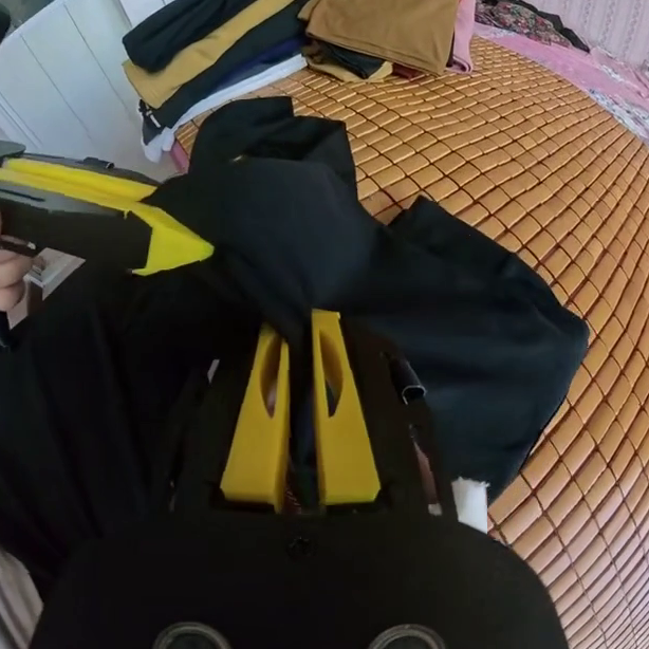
How far from the camera would you say the spot at pixel column 254, row 444 is in cm? Leave out the unit. 6.8
Camera-to-spot at pixel column 167, row 108 range in cm? Leave out the unit. 36.9
i need the depth for the spot at pixel column 257, row 67
Answer in cm. Leave out the unit. 39.3
Find the distance between the spot at pixel column 415, row 59 and the camera. Answer in cm. Leave out the unit. 35.5
What's the camera's distance to the spot at pixel column 360, row 466 in cm? Leave out the unit. 6.5
distance the spot at pixel column 360, row 466 and the spot at pixel column 354, row 87
Answer in cm. Leave out the unit. 54.2
How far is the spot at pixel column 354, row 87 from where the picture was taken in cm? Leave out the unit. 40.0
